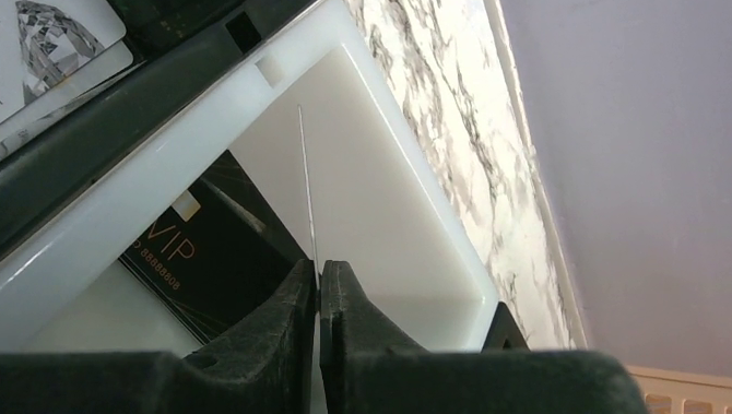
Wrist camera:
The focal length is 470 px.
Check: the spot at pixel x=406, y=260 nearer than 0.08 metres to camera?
No

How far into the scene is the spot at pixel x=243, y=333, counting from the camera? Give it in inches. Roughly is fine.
Roughly 3 inches

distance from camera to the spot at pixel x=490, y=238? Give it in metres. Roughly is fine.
Roughly 0.35 metres

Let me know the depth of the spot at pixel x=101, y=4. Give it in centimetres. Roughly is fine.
Roughly 15 centimetres

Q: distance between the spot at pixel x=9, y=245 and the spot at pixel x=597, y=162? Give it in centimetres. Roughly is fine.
Roughly 43 centimetres

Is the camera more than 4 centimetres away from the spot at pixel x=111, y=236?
Yes

